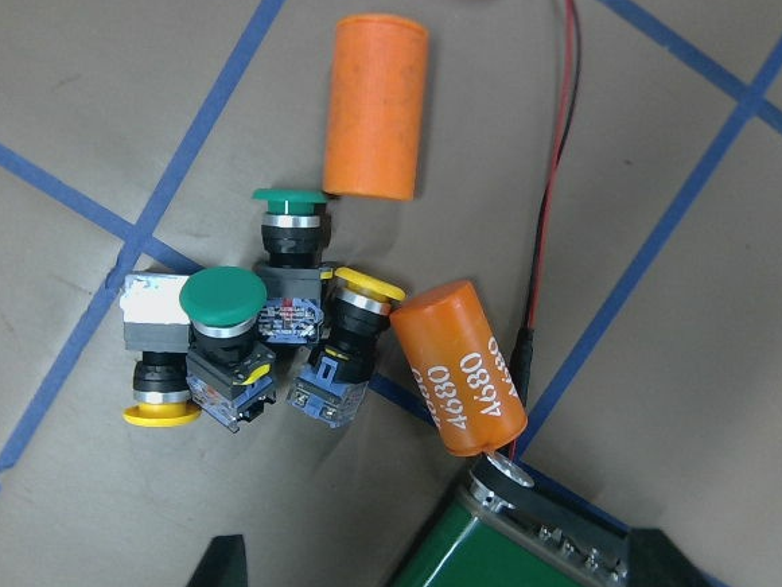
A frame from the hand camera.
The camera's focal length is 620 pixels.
What is the forward (approach-axis) distance from the jaw tips to the plain orange cylinder at (381, 49)?
A. 0.142m
B. 0.072m
C. 0.277m
D. 0.037m
Answer: A
wrist camera vertical offset from the gripper's centerline to the green-capped button at (220, 298)
A. up 0.054m
B. down 0.054m
Answer: A
Where does the green-capped button at (220, 298) sit laterally compared with the fingertips?
A. left 0.086m
B. right 0.086m
Answer: A
Does the plain orange cylinder at (381, 49) appear on the right-hand side relative to the gripper?
A. No
B. Yes
Answer: A
Still short of the green-capped button at (220, 298) after the jaws advance 0.058m straight ahead?
A. Yes
B. No
Answer: A
Up or down, and how much, to bring the fingers in line with the plain orange cylinder at (381, 49) in the wrist camera picture?
A. down 0.166m
B. up 0.166m
Answer: B
